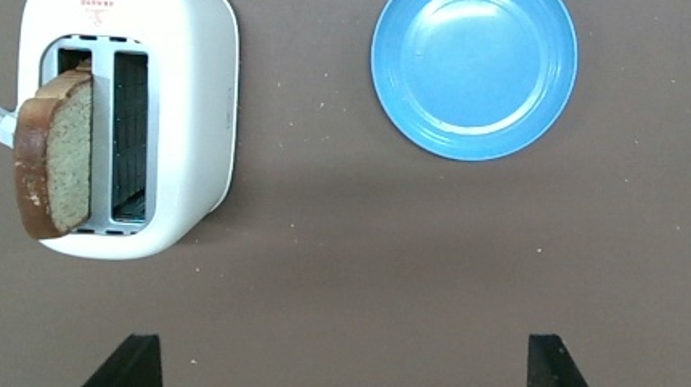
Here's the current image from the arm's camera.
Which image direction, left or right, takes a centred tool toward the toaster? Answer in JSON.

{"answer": "left"}

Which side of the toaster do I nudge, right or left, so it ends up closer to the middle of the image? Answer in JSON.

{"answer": "left"}

